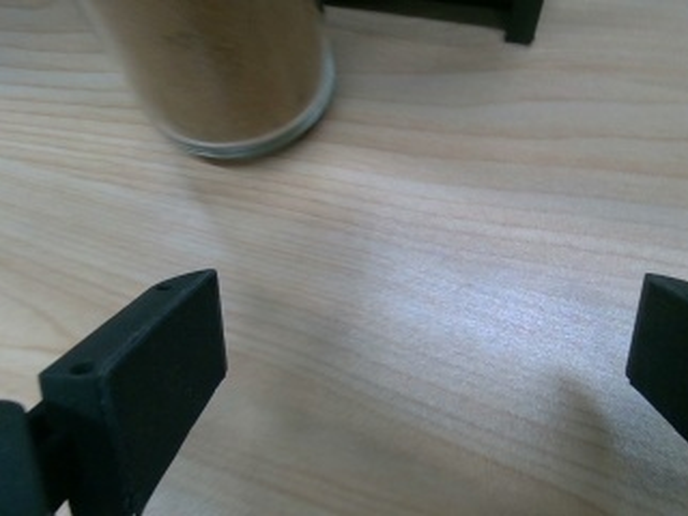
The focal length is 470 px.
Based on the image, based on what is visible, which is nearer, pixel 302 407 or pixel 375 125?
pixel 302 407

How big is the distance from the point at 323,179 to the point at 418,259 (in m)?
0.038

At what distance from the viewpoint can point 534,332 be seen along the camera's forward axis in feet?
0.355

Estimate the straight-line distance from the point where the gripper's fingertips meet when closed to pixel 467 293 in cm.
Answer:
1.4

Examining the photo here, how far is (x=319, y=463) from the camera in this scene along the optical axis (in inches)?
4.16

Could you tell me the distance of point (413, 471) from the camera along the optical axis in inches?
3.98

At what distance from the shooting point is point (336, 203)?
0.135 meters

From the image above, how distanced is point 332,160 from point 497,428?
0.286ft

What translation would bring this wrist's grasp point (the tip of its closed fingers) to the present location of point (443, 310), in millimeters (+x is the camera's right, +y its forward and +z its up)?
(6, 4, -7)

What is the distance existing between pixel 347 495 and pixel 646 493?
0.062 meters

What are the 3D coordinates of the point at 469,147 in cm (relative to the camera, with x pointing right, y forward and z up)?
(3.7, 13.4, 3.2)

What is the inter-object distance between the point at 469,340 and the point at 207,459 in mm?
67

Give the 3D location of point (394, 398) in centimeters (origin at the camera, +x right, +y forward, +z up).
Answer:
(1.2, 10.8, -3.3)

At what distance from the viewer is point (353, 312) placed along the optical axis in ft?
0.391

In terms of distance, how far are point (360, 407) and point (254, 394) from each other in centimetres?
2.6

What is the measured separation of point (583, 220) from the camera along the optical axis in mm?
117

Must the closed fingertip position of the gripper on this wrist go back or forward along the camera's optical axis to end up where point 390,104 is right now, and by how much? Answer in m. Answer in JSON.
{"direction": "forward", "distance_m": 0.036}

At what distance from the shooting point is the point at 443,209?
127 millimetres

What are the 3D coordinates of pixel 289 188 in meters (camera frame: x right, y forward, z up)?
(-0.016, 0.140, 0.021)

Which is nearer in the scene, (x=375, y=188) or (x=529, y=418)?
(x=529, y=418)

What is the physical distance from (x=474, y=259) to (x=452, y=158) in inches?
1.29

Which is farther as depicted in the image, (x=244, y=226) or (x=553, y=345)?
(x=244, y=226)

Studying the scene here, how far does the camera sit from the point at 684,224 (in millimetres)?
112

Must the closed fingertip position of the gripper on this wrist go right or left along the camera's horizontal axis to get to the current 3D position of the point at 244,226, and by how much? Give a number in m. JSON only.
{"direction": "left", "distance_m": 0.047}

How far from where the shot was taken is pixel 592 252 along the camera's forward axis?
0.372 ft
